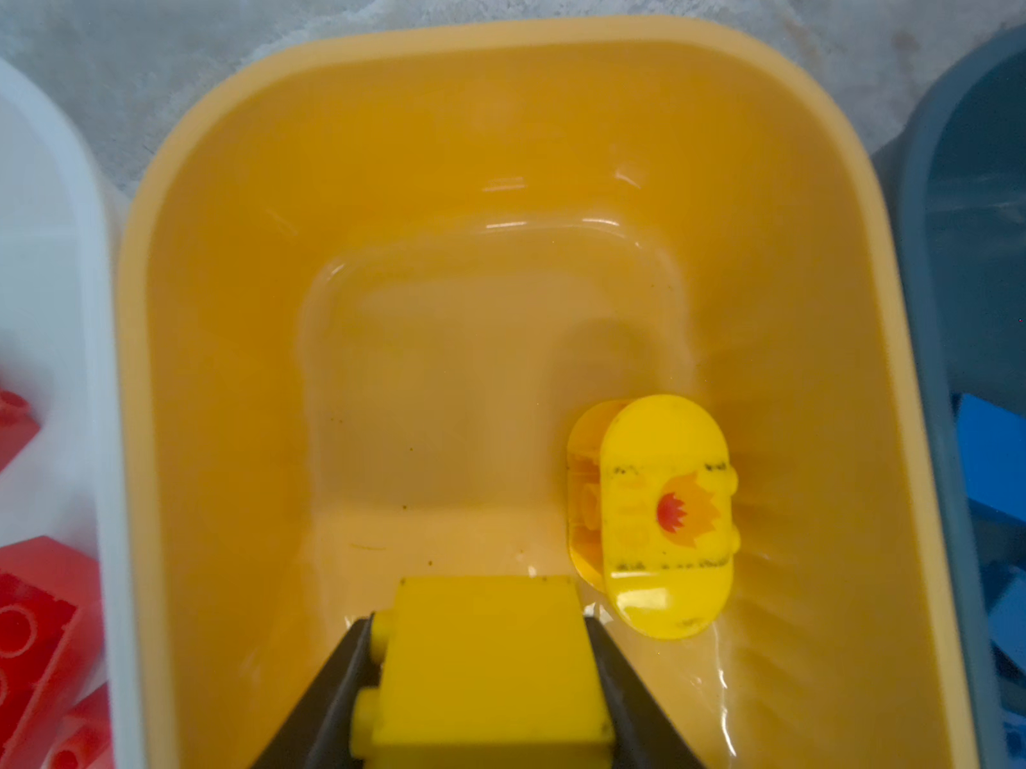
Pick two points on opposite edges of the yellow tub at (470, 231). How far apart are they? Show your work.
Real size ≈ 16.3 cm
Edges: (126, 435), (914, 383)
Apparent size = sqrt((914 - 126)^2 + (435 - 383)^2) = 790 px
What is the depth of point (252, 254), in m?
0.114
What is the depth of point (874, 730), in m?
0.105
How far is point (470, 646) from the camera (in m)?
0.079
